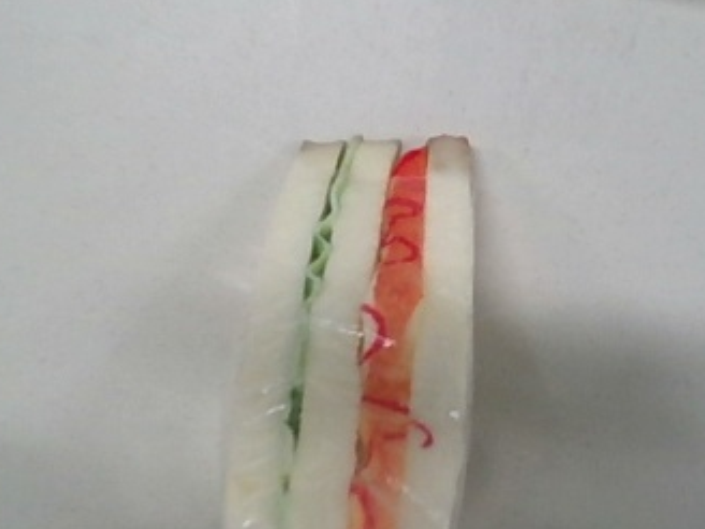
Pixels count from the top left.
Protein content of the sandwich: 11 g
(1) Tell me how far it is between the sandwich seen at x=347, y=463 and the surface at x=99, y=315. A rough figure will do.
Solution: That's roughly 110 millimeters.
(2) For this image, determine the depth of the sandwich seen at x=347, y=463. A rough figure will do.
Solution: Approximately 166 millimeters.
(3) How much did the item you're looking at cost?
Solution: Can't tell from the photo.
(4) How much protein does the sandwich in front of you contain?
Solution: The sandwich contains 11 g of protein.
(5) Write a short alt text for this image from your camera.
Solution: A layered sandwich with green and red-orange fillings, wrapped in clear plastic, against a plain pale grey background.
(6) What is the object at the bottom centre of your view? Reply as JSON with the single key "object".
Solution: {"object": "sandwich"}
